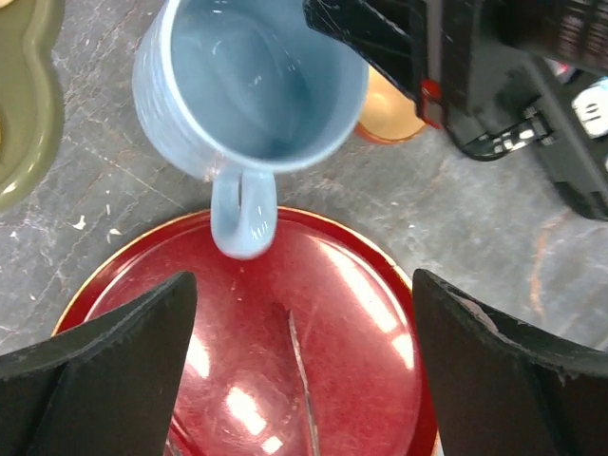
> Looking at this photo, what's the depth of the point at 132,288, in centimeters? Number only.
30.8
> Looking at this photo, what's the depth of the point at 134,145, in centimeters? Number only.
31.0
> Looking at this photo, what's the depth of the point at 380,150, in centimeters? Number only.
34.0
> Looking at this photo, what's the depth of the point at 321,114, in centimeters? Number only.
21.3
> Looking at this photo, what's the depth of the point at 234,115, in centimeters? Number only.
22.6
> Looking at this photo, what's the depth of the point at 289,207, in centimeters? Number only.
30.2
